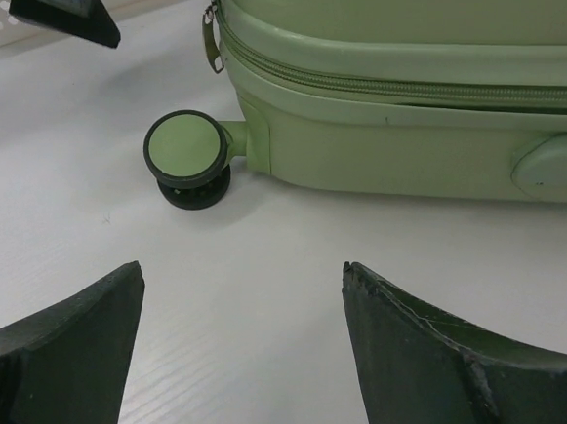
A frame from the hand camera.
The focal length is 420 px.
<question>Does nudging the zip near [525, 96] on its left side, as the camera sees it, move it closer or farther, relative to the caster wheel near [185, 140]?</question>
<answer>farther</answer>
<question>Is it false or true that the zip near [525, 96] lies on the side of the caster wheel opposite the left?</question>
<answer>true</answer>
<question>Nudging the sage-green suitcase near [438, 92] so it sits further from the image's vertical centre line means moving it which way, right or left?</question>
<answer>right</answer>
<question>Does the part of the sage-green suitcase near [438, 92] fall inside the right half of the frame?</question>
<answer>yes</answer>
